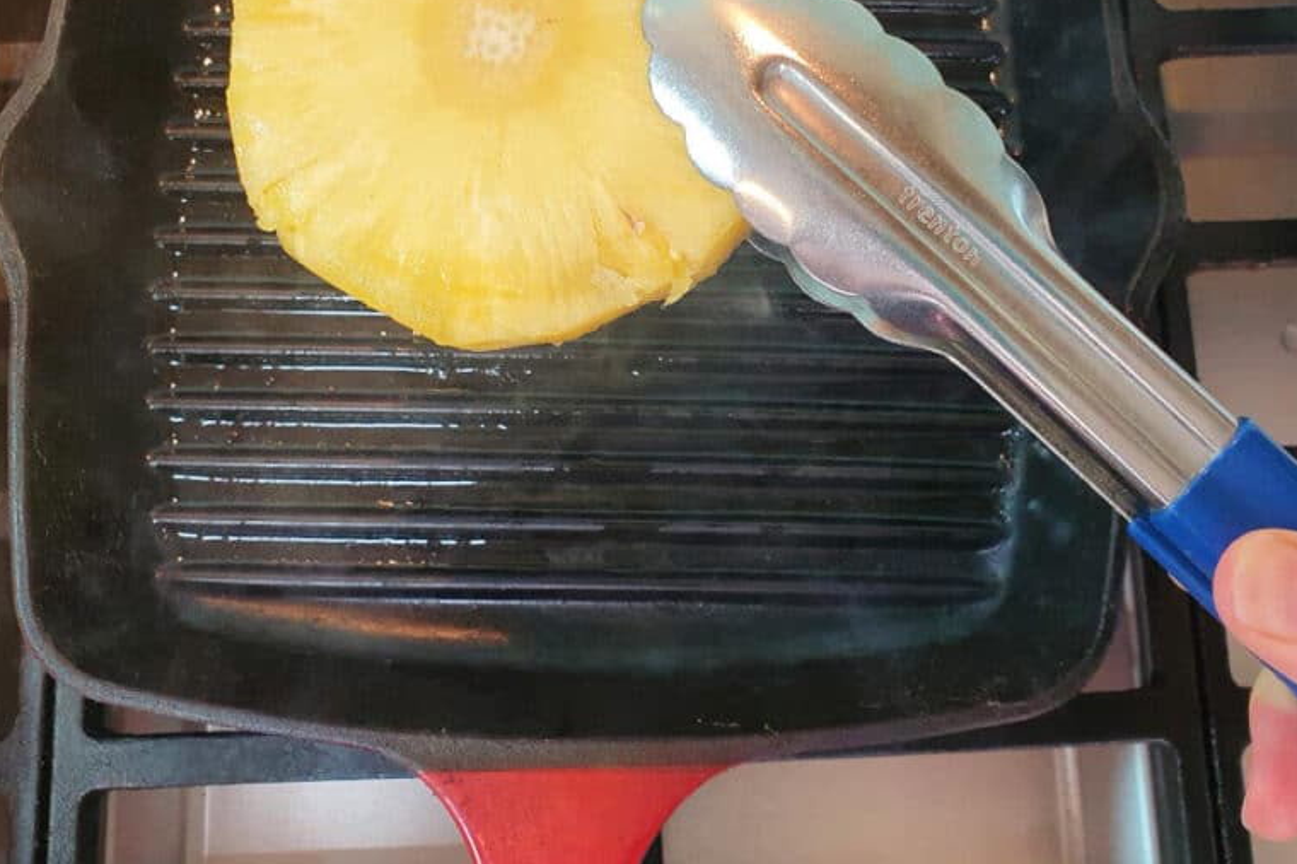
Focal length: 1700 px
* **the cast iron grill pan near (603,446) camera depth:** 15.1 in
* **line length the cast iron grill pan near (603,446) to the pineapple slice near (492,43):** 3.7 in
* **true distance point (191,159) to point (756,542):** 6.2 in
* **point (147,149)–point (572,562) distance:** 5.3 in
